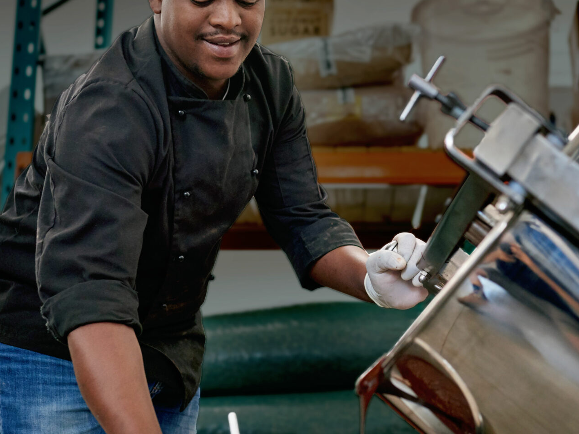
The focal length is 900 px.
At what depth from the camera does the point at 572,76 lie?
8.14 ft

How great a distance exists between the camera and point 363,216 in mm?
2698

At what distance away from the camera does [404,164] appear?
2.04 metres

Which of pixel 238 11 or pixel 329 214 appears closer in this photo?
pixel 238 11

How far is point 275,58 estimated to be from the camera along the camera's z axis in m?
1.22

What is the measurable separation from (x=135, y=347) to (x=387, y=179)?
1.26 meters

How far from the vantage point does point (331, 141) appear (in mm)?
2127

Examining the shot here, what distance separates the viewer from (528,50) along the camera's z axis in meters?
2.10

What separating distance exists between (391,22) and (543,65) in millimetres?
375

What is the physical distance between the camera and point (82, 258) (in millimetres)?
871

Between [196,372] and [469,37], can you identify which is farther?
[469,37]

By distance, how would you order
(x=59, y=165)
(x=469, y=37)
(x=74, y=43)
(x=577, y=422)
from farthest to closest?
(x=74, y=43) > (x=469, y=37) > (x=59, y=165) > (x=577, y=422)

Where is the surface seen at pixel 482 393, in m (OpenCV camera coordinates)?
(0.14, 0.13, 0.63)

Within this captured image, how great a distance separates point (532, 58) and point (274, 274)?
4.91ft

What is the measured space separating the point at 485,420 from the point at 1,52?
386 cm

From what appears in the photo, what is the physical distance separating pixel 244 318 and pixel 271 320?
8cm

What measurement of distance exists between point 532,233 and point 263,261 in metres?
2.79

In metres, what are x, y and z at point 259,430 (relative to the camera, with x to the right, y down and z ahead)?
(-0.07, 0.49, 2.06)

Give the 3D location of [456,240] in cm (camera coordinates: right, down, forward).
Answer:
(15, 2, 78)

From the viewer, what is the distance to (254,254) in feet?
11.0

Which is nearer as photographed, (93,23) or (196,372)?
(196,372)

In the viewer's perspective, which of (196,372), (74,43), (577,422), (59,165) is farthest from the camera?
(74,43)

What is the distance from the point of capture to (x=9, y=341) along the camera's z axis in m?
1.07
